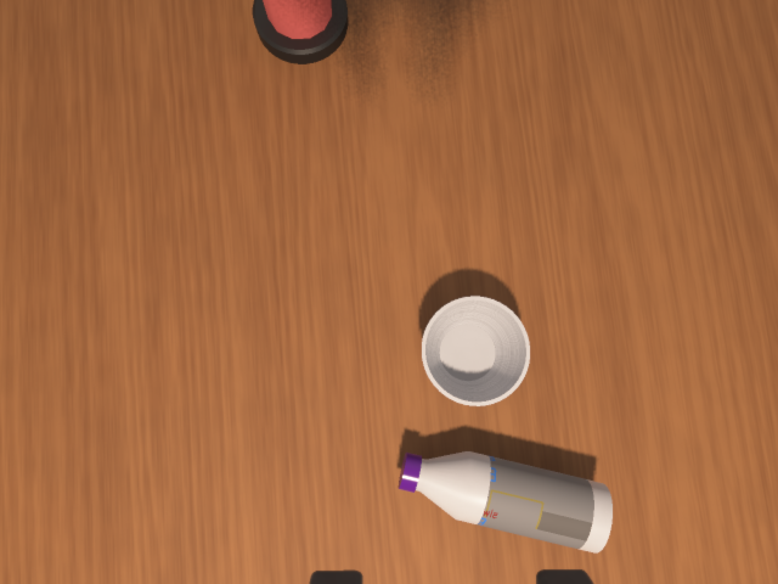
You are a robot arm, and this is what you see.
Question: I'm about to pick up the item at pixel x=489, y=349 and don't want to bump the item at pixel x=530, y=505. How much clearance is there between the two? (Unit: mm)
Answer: 42 mm

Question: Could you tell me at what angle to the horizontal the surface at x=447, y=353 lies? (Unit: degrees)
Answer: 0 degrees

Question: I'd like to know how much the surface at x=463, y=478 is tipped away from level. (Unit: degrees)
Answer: 29 degrees

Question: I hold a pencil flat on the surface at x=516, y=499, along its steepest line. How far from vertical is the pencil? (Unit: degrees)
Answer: 85 degrees

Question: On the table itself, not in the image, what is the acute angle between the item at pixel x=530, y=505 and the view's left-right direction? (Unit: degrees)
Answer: 13 degrees

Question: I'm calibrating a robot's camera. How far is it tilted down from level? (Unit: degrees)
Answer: 82 degrees

